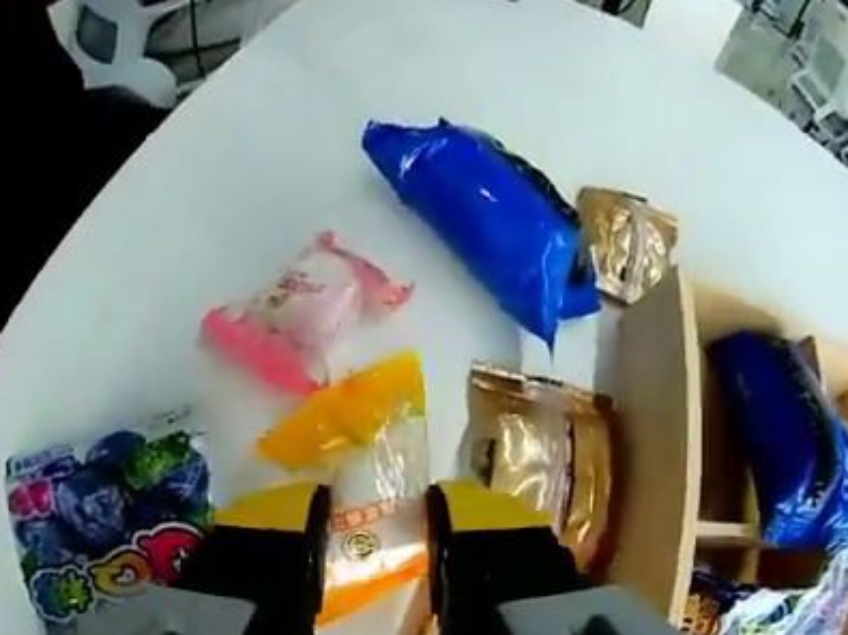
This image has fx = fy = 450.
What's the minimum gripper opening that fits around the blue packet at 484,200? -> About 4.5 centimeters.
